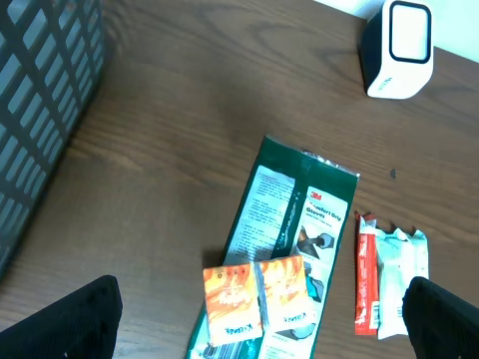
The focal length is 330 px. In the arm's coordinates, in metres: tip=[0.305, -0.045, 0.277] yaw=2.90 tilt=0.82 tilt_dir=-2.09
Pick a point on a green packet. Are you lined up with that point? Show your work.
Green packet: pixel (291, 215)
Spot straight below the gripper: (184, 288)
Offset right in the picture ~ 0.123 m
Offset up in the picture ~ 0.088 m
Picture right, in the arm's axes = (cos(yaw), sin(yaw)) = (cos(2.90), sin(2.90)) = (-0.971, 0.239)
Picture up, in the arm's axes = (-sin(yaw), cos(yaw)) = (-0.239, -0.971)
Move = offset right * picture right + offset up * picture up = 0.123 * (-0.971, 0.239) + 0.088 * (-0.239, -0.971) = (-0.140, -0.056) m
Target = tip + move = (0.305, -0.045) + (-0.140, -0.056) = (0.165, -0.101) m
Distance to move = sqrt((-0.140)**2 + (-0.056)**2) = 0.151 m
Lined up (within 0.02 m)? 0.151 >= 0.02, so no
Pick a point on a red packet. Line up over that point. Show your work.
Red packet: pixel (367, 309)
Spot straight below the gripper: (184, 288)
Offset right in the picture ~ 0.220 m
Offset up in the picture ~ -0.022 m
Picture right, in the arm's axes = (cos(yaw), sin(yaw)) = (cos(2.90), sin(2.90)) = (-0.971, 0.239)
Picture up, in the arm's axes = (-sin(yaw), cos(yaw)) = (-0.239, -0.971)
Move = offset right * picture right + offset up * picture up = 0.220 * (-0.971, 0.239) + (-0.022) * (-0.239, -0.971) = (-0.208, 0.074) m
Target = tip + move = (0.305, -0.045) + (-0.208, 0.074) = (0.097, 0.029) m
Distance to move = sqrt((-0.208)**2 + 0.074**2) = 0.221 m
Already lined up (within 0.02 m)? 0.221 >= 0.02, so no
